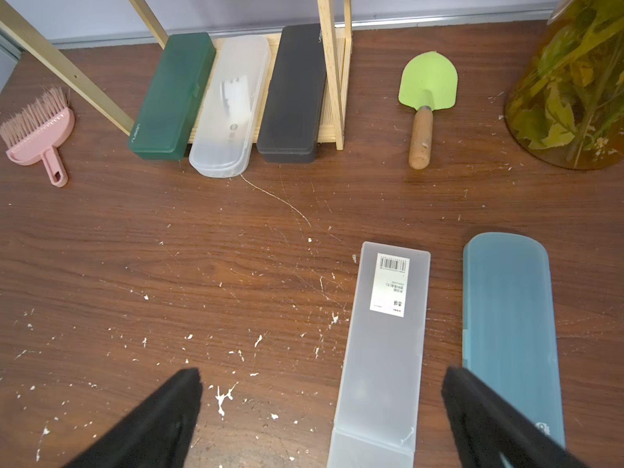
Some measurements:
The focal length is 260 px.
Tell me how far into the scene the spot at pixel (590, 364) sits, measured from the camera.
about 9.5 inches

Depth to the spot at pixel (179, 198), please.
about 15.1 inches

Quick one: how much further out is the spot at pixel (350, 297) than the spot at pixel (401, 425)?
about 2.3 inches

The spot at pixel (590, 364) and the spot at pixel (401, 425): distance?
about 7.2 inches

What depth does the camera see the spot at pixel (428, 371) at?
about 10.2 inches

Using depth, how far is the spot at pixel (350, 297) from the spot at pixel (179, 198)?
about 11.0 inches

